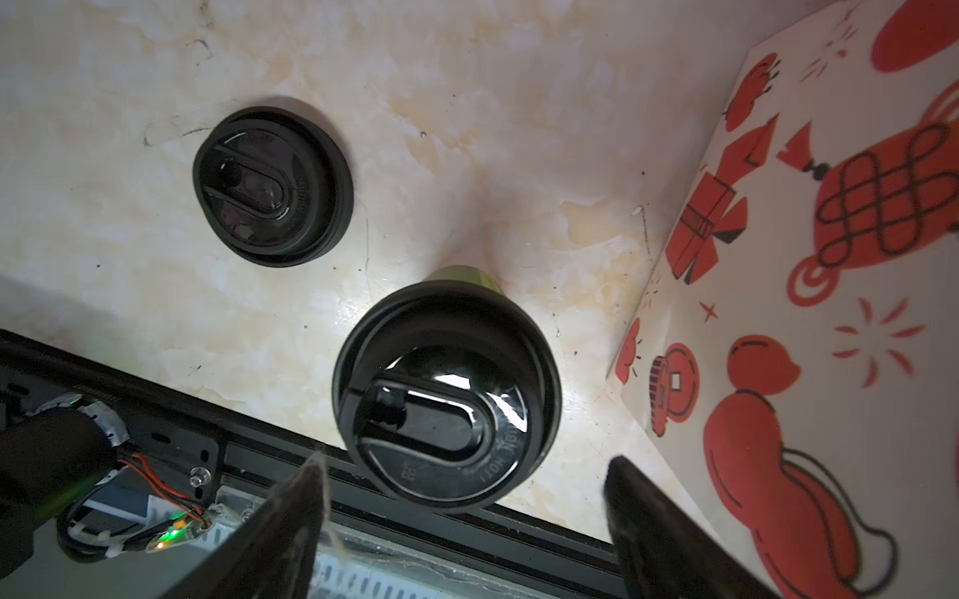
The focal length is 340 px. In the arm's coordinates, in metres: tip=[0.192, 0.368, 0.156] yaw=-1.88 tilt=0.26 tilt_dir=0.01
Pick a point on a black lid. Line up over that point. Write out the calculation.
Black lid: pixel (445, 395)
Going straight down, the gripper lands at: (467, 424)
Gap right in the picture ≈ -0.007 m
Gap up in the picture ≈ 0.010 m
Picture right, in the arm's axes = (cos(yaw), sin(yaw)) = (cos(-1.88), sin(-1.88)) = (-0.304, -0.953)
Picture up, in the arm's axes = (-sin(yaw), cos(yaw)) = (0.953, -0.304)
Move = gap right * picture right + gap up * picture up = -0.007 * (-0.304, -0.953) + 0.010 * (0.953, -0.304) = (0.012, 0.004) m
New position = tip + move = (0.192, 0.368) + (0.012, 0.004) = (0.204, 0.372) m
Length of the move = sqrt(0.012^2 + 0.004^2) = 0.013 m
Lined up already (within 0.02 m)? 0.013 < 0.02, so yes
